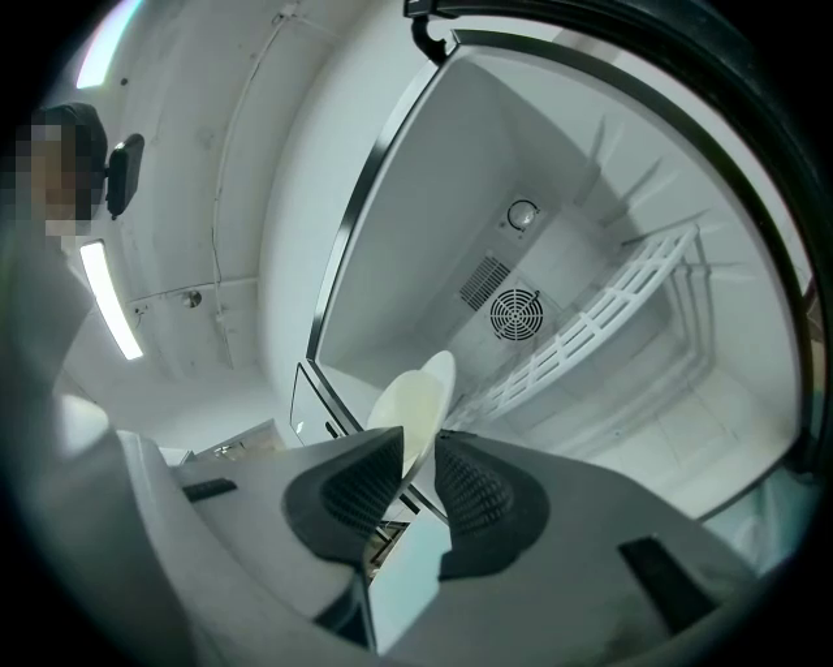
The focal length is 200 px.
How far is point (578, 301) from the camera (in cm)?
21.6
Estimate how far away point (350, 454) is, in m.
0.070
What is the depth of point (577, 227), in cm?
21.0
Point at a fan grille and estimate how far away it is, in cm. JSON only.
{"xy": [516, 315], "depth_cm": 29.0}
